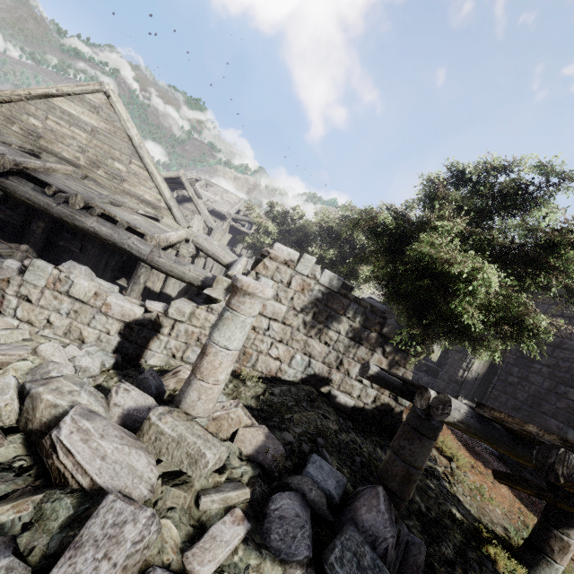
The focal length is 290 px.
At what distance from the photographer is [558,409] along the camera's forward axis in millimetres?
10102

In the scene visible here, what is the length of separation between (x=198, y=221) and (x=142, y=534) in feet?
48.6

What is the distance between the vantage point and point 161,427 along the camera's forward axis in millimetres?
3412

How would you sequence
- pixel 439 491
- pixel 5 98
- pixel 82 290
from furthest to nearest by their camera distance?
1. pixel 5 98
2. pixel 439 491
3. pixel 82 290

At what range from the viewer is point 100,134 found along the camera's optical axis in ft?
32.3

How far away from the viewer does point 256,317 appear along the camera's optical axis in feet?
21.6

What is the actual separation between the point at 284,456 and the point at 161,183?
9603mm

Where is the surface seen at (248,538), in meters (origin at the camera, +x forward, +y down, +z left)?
(2.95, 2.59, 0.39)

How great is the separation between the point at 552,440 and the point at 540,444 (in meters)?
0.39

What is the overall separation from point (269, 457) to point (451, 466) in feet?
21.3

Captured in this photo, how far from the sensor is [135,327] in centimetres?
614

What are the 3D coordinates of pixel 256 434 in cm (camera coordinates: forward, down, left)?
(430, 221, 45)

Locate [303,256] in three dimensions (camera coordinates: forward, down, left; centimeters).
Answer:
(662, -71, -38)

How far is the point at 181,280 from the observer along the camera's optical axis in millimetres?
8250

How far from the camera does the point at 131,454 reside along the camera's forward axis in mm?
3102

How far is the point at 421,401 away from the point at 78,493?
3900 millimetres

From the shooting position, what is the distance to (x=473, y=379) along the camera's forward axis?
14.2 m

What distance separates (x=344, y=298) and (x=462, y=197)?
4.31m

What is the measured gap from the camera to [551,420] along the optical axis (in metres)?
10.1

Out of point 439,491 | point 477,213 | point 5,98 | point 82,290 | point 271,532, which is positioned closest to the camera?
point 271,532

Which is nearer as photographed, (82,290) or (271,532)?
(271,532)

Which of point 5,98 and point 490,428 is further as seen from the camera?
point 5,98

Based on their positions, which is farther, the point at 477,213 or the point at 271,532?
the point at 477,213
